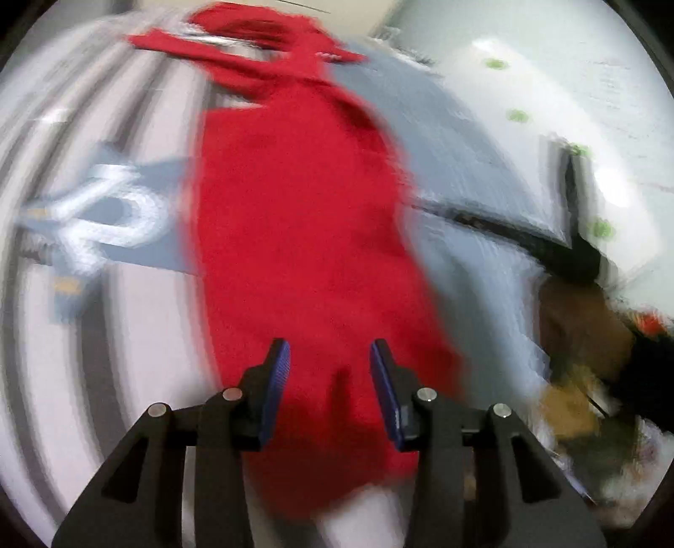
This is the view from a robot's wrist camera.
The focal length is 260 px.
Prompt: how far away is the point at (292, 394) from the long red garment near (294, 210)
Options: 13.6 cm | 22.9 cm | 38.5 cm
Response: 13.6 cm

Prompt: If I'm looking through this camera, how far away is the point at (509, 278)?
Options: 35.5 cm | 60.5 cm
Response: 35.5 cm

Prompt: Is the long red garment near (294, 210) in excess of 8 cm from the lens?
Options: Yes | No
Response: Yes

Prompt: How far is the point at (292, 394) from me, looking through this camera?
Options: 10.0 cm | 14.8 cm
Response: 14.8 cm

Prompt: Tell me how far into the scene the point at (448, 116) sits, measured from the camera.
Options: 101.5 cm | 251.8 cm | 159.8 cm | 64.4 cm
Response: 64.4 cm

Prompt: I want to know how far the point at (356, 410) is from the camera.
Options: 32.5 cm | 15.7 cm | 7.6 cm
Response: 15.7 cm

